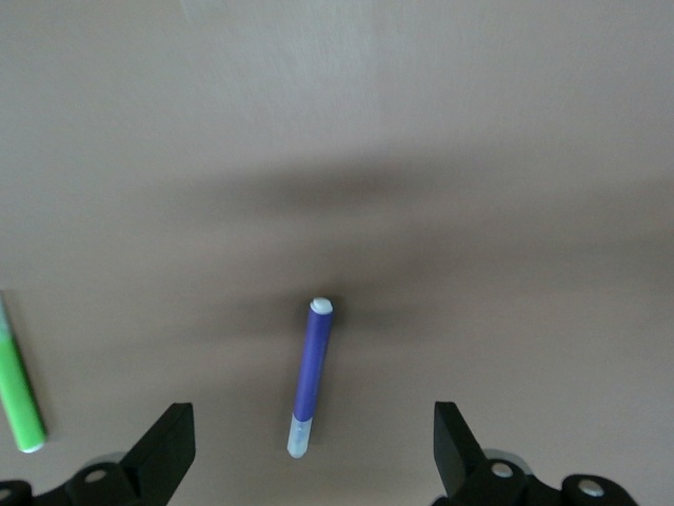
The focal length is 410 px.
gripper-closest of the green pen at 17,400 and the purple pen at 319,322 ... the purple pen
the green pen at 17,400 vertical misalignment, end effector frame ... 5.0 cm down
